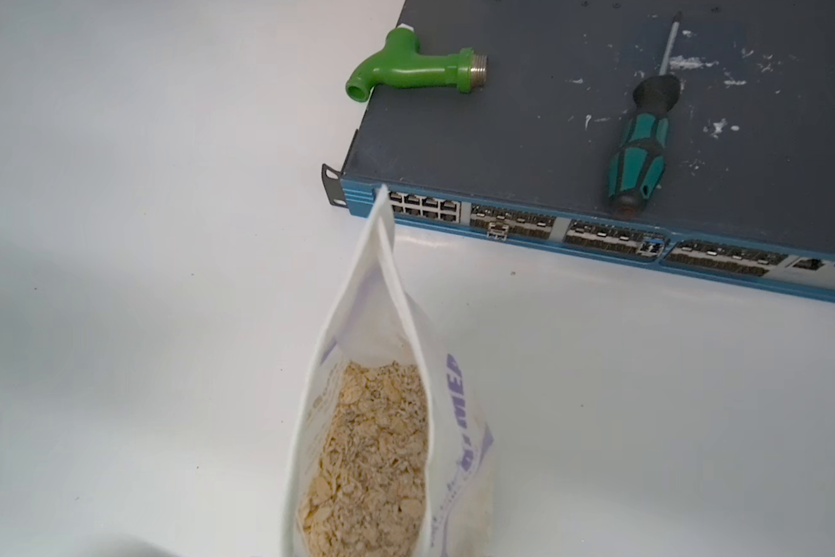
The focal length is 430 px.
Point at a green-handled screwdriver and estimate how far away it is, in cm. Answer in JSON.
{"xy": [638, 164], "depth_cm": 25.5}
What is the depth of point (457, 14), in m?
0.36
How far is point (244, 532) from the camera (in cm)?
29.1
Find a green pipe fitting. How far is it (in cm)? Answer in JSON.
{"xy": [397, 67], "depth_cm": 32.7}
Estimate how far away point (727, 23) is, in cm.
31.4
